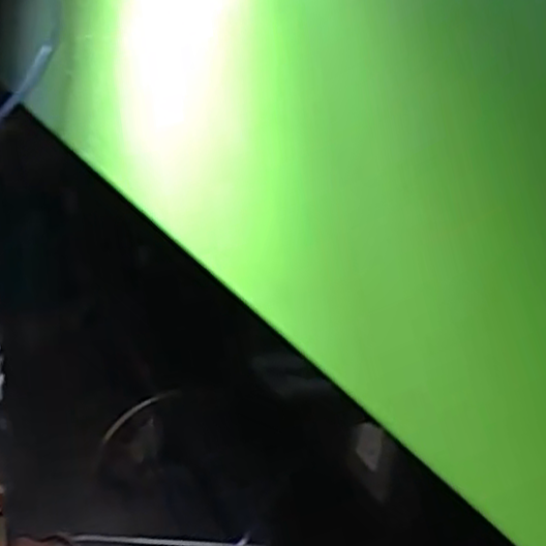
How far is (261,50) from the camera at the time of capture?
50.5cm

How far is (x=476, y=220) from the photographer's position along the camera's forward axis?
2.398 ft

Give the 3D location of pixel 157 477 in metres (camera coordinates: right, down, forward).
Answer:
(-0.211, 0.373, 1.400)

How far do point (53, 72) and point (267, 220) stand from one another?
281mm

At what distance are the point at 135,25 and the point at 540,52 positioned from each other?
0.315 metres

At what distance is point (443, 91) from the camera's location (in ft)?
2.017

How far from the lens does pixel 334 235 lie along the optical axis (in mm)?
762

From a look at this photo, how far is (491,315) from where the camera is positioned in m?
0.823

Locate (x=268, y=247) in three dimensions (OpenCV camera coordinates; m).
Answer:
(-0.005, -0.025, 0.782)

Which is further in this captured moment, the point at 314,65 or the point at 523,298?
the point at 523,298

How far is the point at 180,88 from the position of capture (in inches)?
21.96

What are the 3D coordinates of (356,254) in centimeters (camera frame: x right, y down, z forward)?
(8.2, -1.8, 78.1)

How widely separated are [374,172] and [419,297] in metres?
0.198

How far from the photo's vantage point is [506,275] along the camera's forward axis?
78.1 centimetres

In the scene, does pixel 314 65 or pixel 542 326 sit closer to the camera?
pixel 314 65

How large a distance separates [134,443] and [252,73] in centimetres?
99.7

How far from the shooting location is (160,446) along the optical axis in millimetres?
1387

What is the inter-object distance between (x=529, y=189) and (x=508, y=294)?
0.417 feet

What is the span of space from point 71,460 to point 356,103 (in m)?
1.044

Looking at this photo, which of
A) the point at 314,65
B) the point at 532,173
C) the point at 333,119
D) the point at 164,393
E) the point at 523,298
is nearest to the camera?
the point at 314,65

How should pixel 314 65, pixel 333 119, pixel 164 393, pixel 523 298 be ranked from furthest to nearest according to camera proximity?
pixel 164 393 → pixel 523 298 → pixel 333 119 → pixel 314 65

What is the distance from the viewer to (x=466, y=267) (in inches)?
31.58

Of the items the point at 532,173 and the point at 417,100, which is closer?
the point at 417,100
